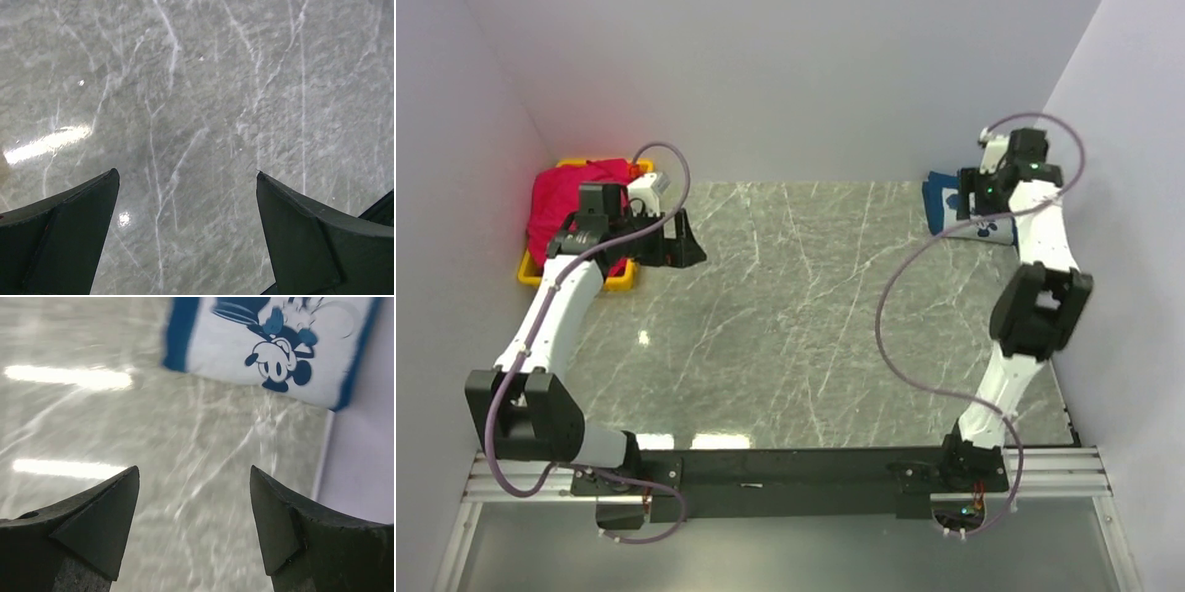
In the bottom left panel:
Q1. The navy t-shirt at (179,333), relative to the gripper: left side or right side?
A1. Left

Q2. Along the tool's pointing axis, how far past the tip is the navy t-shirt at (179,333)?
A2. 18.5 centimeters

